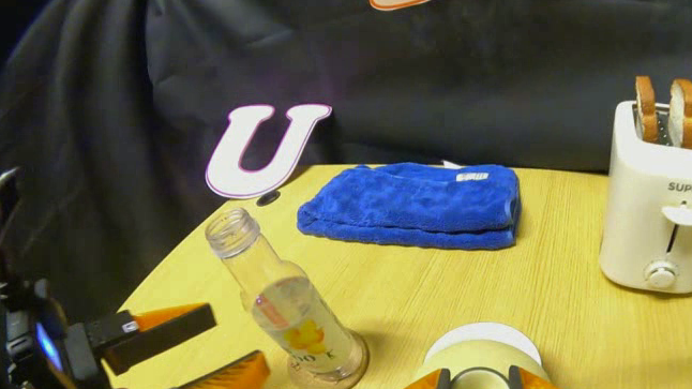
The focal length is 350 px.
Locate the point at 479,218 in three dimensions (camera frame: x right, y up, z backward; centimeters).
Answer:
(16.4, -3.3, -40.2)

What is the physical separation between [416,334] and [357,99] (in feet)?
1.78

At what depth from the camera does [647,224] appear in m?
0.21

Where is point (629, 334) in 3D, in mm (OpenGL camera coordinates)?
(256, -152, -216)

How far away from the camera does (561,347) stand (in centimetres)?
24.3

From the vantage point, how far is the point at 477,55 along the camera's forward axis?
19.60 inches

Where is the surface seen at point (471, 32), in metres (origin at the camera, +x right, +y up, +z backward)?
(0.174, 0.304, -0.478)

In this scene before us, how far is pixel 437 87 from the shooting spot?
0.58 meters

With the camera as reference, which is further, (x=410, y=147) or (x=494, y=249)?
(x=410, y=147)

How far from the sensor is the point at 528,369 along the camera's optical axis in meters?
0.12

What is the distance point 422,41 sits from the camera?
0.54 m

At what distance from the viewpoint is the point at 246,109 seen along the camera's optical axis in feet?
2.78

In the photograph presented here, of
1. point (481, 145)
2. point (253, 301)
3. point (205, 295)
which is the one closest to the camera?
point (253, 301)

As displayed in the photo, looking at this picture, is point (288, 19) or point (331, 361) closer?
point (331, 361)

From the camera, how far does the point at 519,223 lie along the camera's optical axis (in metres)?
0.43

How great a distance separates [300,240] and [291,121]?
375 mm

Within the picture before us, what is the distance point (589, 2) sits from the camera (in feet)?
1.08

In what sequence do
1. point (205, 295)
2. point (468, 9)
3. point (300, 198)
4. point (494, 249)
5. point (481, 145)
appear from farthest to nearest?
point (300, 198), point (481, 145), point (205, 295), point (468, 9), point (494, 249)

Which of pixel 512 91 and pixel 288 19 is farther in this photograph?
pixel 288 19

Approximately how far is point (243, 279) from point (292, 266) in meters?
0.04

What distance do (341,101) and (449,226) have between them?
1.424 feet

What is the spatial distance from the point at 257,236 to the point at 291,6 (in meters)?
0.58

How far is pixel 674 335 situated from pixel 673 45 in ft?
1.46
